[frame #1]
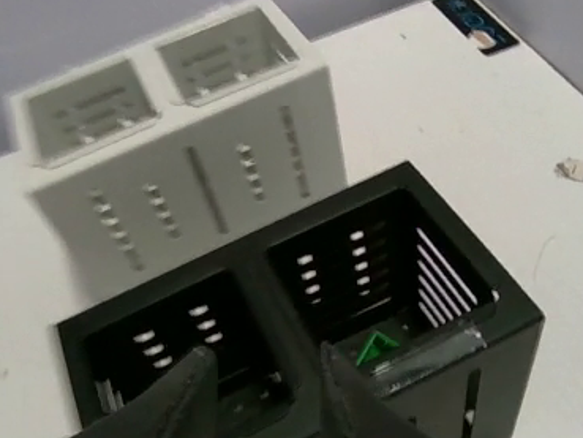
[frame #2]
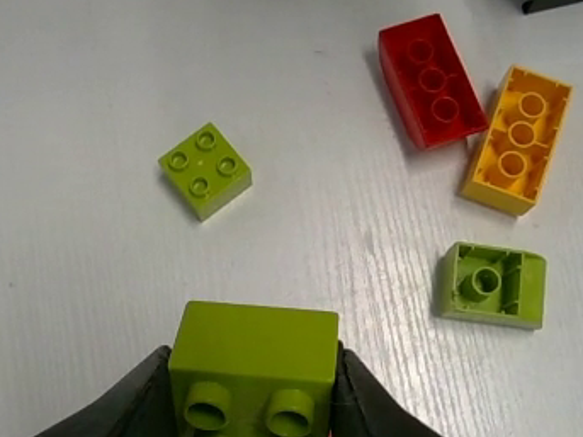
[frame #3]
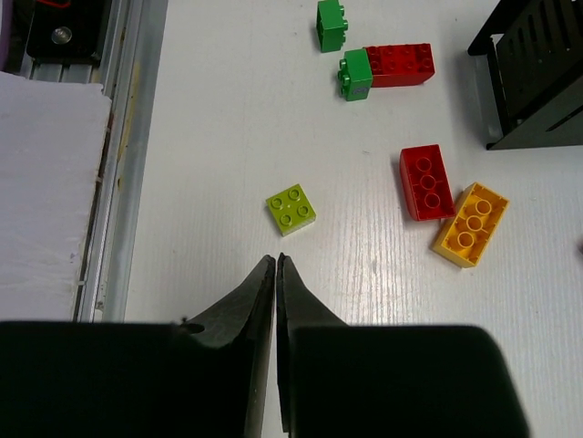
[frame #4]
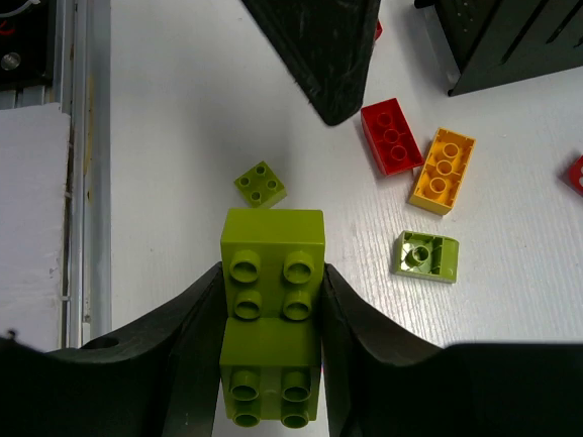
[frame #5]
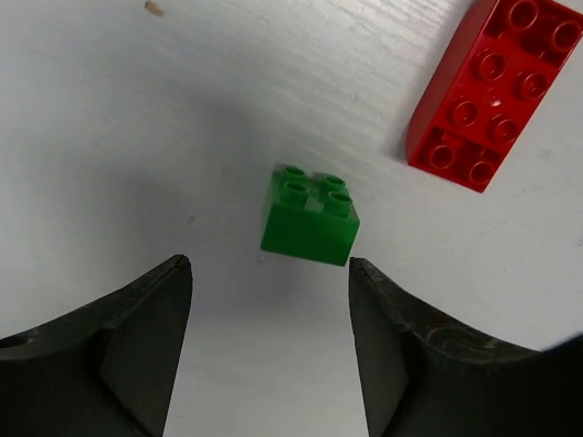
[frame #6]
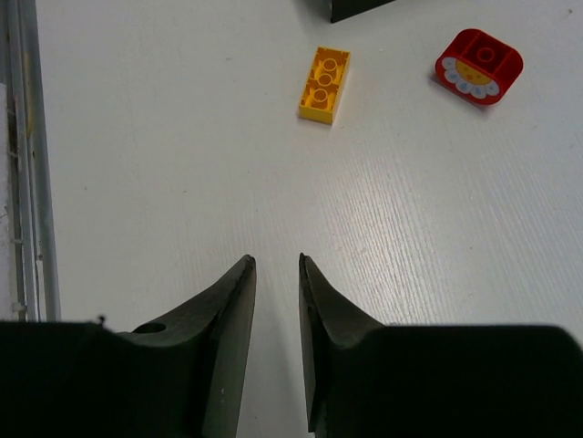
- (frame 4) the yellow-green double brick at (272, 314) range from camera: 13 centimeters.
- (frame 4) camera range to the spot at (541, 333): 30 centimeters.
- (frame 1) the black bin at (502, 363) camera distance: 25 centimeters.
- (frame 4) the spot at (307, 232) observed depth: 12 centimeters.
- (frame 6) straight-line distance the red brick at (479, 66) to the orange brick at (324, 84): 13 centimeters.
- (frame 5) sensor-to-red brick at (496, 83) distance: 14 centimeters.
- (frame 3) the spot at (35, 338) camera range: 3 centimeters.
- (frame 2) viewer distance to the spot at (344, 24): 36 centimeters.
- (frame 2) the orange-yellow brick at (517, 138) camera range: 33 centimeters.
